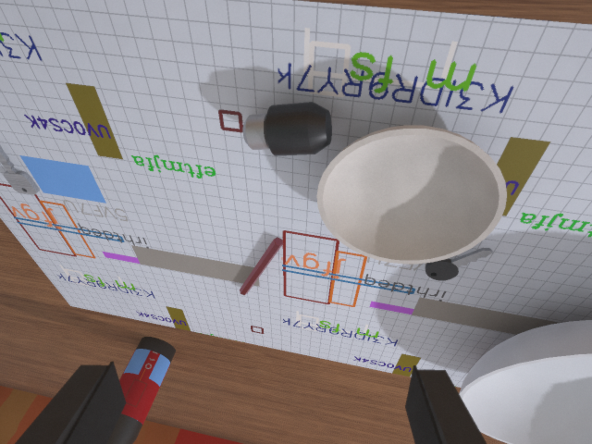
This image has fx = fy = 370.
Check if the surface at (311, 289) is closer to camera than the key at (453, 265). No.
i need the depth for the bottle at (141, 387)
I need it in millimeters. 390 mm.
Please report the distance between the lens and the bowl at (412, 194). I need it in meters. 0.199 m.
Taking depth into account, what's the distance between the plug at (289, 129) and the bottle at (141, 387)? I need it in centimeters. 34.9 cm.
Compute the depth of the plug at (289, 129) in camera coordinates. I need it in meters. 0.165 m.
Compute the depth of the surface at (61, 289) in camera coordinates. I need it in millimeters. 385 mm.
